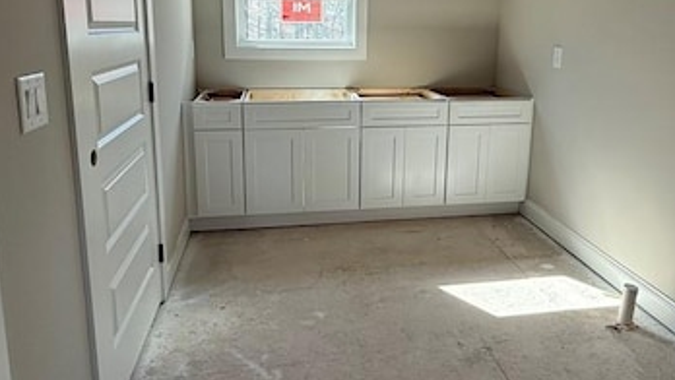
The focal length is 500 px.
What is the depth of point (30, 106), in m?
1.139
